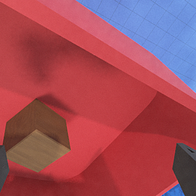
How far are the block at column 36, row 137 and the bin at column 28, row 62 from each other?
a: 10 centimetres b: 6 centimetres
b
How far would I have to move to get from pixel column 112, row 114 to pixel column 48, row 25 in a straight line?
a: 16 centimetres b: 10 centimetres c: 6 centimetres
a
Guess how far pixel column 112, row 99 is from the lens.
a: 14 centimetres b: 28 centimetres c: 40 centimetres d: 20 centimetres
d
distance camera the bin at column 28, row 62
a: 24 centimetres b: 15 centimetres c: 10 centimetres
b
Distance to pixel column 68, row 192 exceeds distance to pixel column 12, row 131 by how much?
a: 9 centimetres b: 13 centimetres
a
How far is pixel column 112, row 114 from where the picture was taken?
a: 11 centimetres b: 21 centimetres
b
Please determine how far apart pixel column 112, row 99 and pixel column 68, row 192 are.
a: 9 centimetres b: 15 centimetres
b
